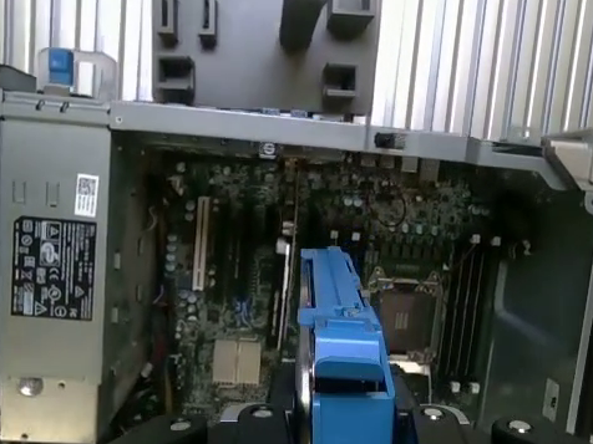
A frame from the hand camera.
proximity winner pixel x=328, y=388 vs pixel x=202, y=251 ... Pixel x=328, y=388.
pixel x=528, y=133 depth (from camera) ... 49.3 centimetres.
closest to lens, pixel x=237, y=246 or pixel x=143, y=139 ... Pixel x=143, y=139.
pixel x=198, y=124 camera range ... 30.2 centimetres.
real distance pixel x=198, y=124 to pixel x=202, y=251 ... 16.9 centimetres.
distance pixel x=328, y=388 to pixel x=528, y=133 ... 45.0 centimetres.
pixel x=243, y=305 distance to camera ... 46.4 centimetres.
3D distance between pixel x=143, y=139 and pixel x=237, y=246 ... 14.8 centimetres.
